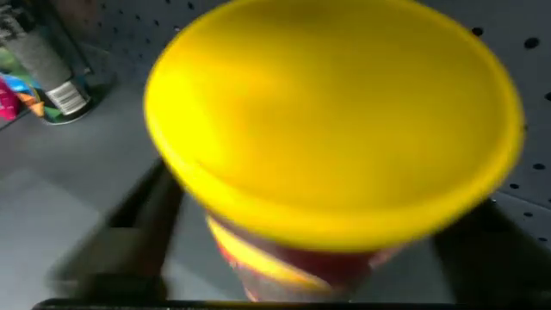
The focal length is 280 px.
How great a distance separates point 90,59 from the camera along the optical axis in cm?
37.2

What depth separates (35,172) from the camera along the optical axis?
11.79 inches

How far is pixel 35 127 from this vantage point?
1.112ft

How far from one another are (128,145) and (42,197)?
0.307 feet

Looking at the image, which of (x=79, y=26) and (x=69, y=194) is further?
(x=79, y=26)

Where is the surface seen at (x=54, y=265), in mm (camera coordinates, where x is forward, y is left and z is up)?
(239, 189, -91)

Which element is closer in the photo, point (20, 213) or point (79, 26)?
point (20, 213)

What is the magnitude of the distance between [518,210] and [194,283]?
26.8 centimetres

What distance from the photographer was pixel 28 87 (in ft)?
0.96

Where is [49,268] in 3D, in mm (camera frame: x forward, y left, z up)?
(238, 192, -93)

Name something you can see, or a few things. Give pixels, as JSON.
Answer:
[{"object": "red can", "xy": [335, 137]}]

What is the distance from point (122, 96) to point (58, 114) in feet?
0.25

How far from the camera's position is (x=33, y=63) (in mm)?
278

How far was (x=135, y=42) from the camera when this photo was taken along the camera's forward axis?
33.5cm

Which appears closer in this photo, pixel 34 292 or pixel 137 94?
pixel 34 292

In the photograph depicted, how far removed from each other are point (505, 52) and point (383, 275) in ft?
0.58

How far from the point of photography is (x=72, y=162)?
308mm

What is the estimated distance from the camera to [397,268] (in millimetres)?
233
